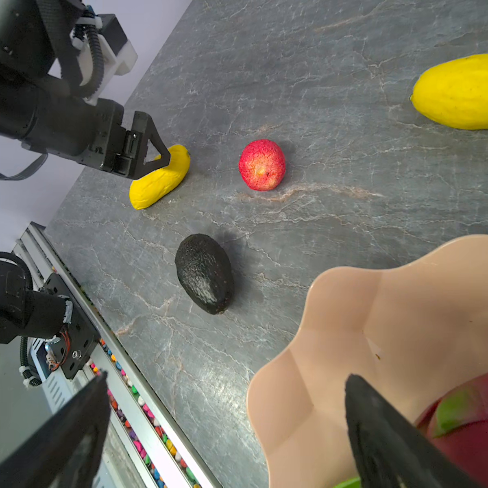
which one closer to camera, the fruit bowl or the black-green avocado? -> fruit bowl
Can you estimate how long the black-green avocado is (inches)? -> 3.3
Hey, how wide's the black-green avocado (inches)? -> 2.2
